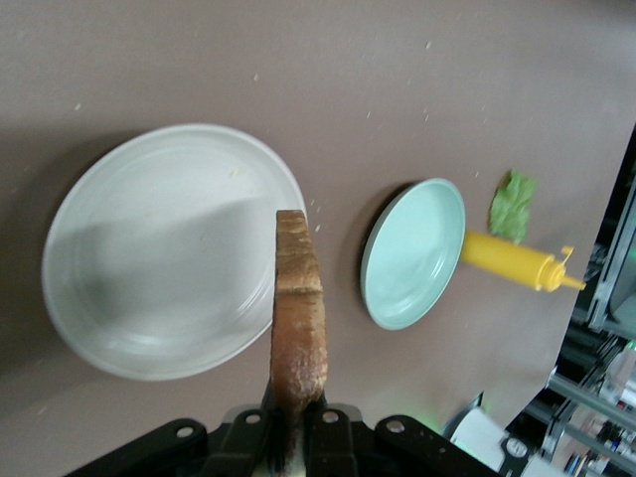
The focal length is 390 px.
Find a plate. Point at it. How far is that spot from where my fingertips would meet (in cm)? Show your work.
Where the fingertips would meet: at (297, 387), depth ≈ 16.4 cm
Plate: at (157, 263), depth ≈ 27.7 cm
Forward = object depth - fingertip depth = 27.7 - 16.4 = 11.3 cm
Right of the fingertips ≈ -10.8 cm
Down from the fingertips ≈ -4.7 cm
Distance = √(forward² + right² + down²) = √(11.3² + (-10.8)² + (-4.7)²) = 16.3 cm
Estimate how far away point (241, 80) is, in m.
0.298
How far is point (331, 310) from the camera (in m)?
0.454
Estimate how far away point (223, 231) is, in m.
0.308
